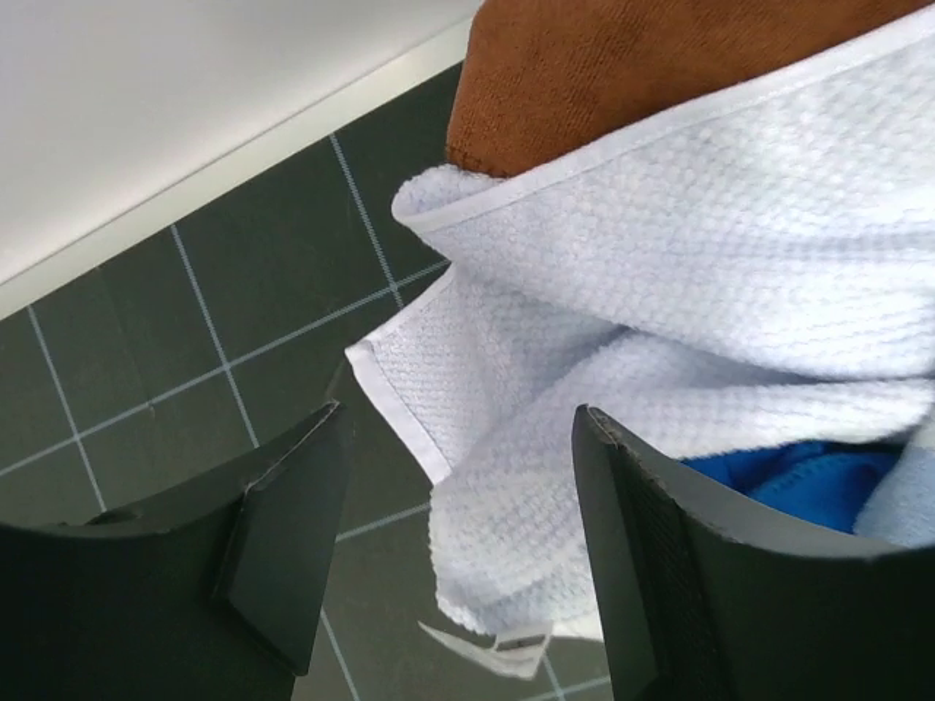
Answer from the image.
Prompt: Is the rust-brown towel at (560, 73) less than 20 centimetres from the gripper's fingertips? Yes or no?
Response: yes

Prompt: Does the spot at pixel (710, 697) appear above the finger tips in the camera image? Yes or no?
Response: no

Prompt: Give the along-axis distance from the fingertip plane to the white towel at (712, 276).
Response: 4.7 centimetres

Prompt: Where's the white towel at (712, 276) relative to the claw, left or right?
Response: right

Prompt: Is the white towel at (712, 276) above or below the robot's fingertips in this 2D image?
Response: above

